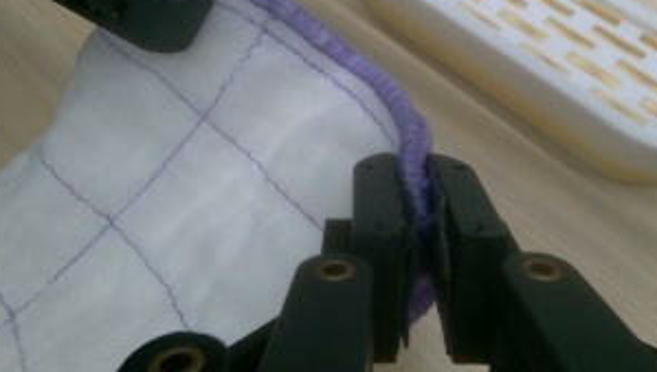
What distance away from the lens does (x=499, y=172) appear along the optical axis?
16.9 cm

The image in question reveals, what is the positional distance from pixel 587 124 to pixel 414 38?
0.078m

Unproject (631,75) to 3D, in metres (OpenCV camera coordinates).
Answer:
(0.112, -0.041, 0.166)

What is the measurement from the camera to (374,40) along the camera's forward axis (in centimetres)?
20.0

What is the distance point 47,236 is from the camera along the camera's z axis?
0.482 feet

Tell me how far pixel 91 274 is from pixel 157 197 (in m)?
0.028

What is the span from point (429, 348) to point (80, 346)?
0.096m

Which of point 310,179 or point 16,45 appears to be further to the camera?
point 16,45

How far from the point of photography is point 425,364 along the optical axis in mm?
147

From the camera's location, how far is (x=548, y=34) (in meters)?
0.178

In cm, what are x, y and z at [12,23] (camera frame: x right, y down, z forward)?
(-14.5, -7.5, 22.5)

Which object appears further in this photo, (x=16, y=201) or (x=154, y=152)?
(x=16, y=201)

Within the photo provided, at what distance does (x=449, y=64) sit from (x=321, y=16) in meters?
0.061

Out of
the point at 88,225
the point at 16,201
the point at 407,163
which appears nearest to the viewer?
the point at 407,163

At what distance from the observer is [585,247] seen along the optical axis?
0.155 metres

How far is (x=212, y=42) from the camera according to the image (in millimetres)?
127

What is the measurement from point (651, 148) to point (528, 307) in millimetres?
115

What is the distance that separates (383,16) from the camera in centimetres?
20.1

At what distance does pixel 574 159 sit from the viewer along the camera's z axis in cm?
16.8

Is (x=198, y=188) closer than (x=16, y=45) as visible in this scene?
Yes

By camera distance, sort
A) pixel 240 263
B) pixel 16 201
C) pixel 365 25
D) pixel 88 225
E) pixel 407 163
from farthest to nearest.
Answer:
pixel 365 25 → pixel 16 201 → pixel 88 225 → pixel 240 263 → pixel 407 163

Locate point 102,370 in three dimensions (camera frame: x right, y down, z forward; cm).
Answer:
(-5.4, 4.5, 12.2)

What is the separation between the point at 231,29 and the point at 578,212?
0.128 meters
